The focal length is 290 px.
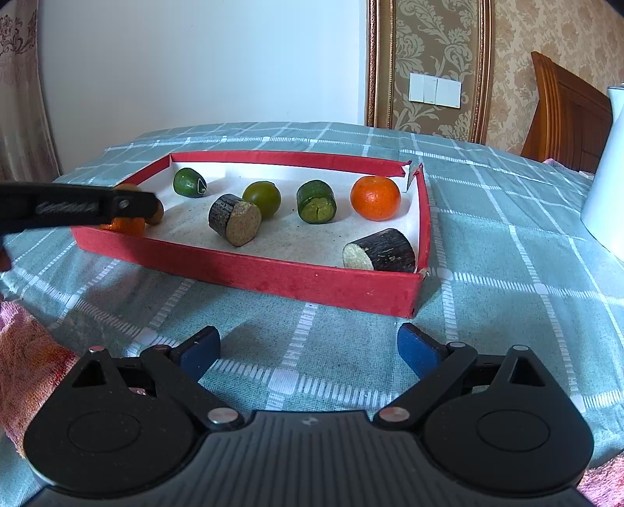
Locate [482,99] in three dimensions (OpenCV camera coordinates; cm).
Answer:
(55.2, -51.6, 70.9)

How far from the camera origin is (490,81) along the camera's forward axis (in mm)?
684

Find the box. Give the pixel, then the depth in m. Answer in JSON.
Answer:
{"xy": [250, 273], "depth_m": 0.172}

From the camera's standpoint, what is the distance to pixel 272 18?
64.8 cm

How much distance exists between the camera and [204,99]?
797 millimetres

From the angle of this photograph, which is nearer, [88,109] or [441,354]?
[441,354]

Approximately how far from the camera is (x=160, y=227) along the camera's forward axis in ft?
0.839

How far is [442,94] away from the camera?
0.714 meters

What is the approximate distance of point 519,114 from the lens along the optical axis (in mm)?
761

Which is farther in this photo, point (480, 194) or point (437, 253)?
point (480, 194)

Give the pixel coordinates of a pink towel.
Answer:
(27, 363)

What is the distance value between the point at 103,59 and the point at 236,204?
106.0cm

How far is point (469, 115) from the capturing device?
2.448ft

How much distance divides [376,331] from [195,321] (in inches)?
4.32

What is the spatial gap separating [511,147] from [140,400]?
3.962 ft

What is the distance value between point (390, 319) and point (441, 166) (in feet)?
1.054

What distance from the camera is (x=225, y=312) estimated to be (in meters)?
0.175

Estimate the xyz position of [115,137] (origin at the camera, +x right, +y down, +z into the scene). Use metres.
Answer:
(-0.726, -0.461, 0.840)
